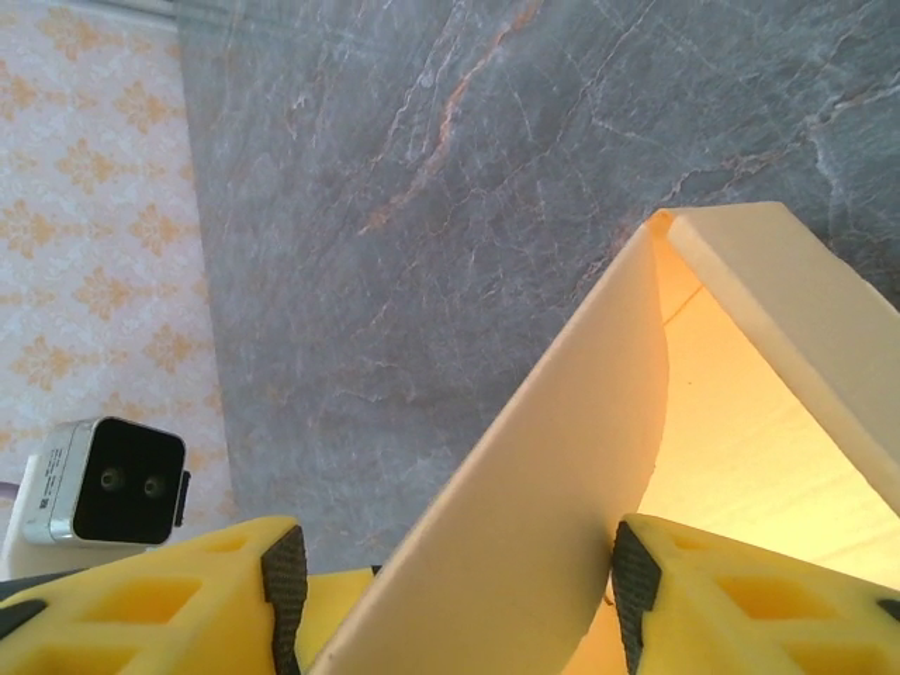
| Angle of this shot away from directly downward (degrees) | 53 |
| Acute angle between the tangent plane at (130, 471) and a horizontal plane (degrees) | 60 |
